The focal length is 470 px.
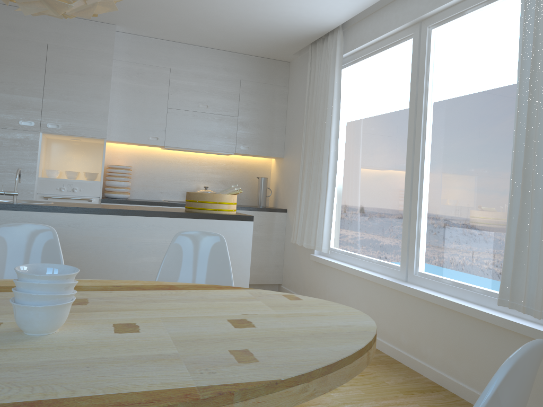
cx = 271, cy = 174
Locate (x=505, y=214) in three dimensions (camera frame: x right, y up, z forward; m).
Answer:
(1.33, -0.23, 2.68)

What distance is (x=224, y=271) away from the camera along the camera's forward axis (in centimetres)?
234

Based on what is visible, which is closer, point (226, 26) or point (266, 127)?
point (226, 26)

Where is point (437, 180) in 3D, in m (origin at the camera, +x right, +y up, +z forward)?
(1.14, -0.04, 3.22)

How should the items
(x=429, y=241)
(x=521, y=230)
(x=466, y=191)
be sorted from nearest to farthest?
(x=521, y=230)
(x=466, y=191)
(x=429, y=241)

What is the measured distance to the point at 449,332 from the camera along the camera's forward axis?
288 cm

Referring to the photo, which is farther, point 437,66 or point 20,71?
point 20,71

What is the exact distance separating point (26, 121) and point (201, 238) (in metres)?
2.92

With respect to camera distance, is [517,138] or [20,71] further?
[20,71]

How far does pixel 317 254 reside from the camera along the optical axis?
4.65 meters

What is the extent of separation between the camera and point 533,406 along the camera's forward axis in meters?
2.32

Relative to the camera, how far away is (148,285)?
1814 mm

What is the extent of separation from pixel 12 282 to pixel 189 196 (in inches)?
67.2

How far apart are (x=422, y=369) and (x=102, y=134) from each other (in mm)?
3526

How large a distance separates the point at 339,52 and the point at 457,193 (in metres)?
1.94

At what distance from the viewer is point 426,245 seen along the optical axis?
129 inches

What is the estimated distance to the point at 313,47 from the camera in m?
4.92

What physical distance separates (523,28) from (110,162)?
13.9 feet

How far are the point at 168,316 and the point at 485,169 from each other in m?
2.20

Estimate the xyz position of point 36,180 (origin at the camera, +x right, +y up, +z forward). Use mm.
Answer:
(-2233, -67, 4455)

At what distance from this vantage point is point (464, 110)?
120 inches

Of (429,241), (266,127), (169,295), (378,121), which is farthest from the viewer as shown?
(266,127)

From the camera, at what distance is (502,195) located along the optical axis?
2.71 m
